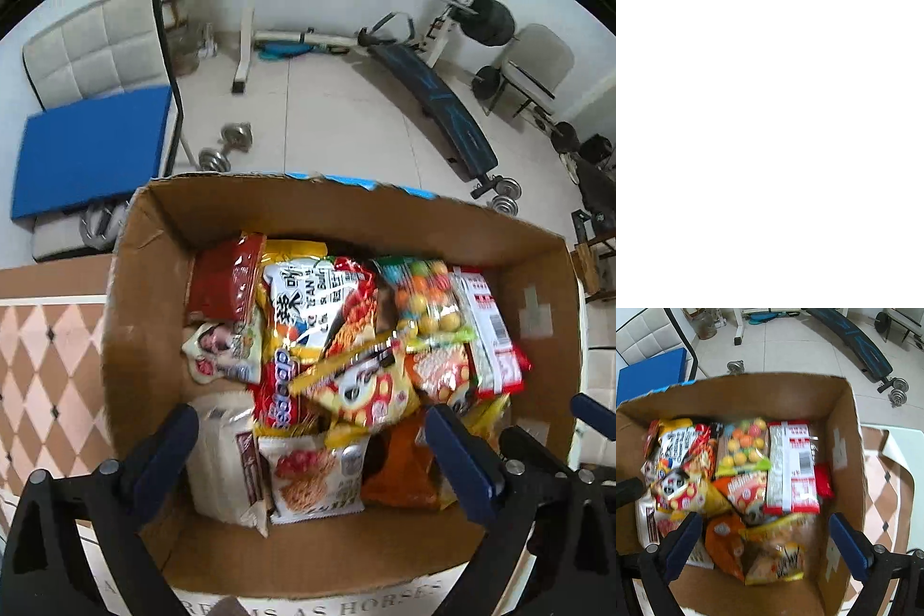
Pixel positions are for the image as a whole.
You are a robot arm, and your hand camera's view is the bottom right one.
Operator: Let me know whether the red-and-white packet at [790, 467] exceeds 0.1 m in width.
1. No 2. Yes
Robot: 1.
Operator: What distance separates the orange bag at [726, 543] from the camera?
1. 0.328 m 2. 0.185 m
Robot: 2.
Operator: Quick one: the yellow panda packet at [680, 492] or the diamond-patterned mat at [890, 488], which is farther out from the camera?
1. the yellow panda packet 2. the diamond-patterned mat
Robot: 2.
